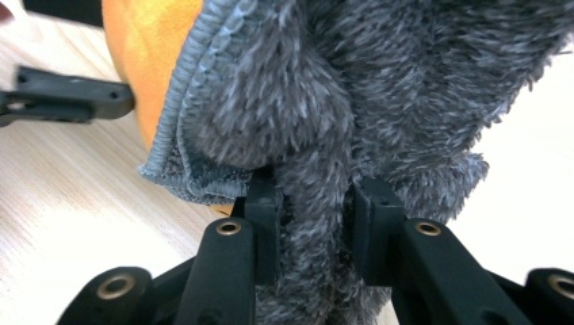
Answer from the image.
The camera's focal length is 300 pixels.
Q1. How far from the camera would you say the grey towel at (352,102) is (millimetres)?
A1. 78

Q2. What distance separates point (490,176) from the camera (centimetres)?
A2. 20.8

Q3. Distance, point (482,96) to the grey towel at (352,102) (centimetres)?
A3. 3.2

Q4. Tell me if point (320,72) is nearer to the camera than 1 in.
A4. No

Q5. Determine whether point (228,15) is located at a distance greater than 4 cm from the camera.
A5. Yes

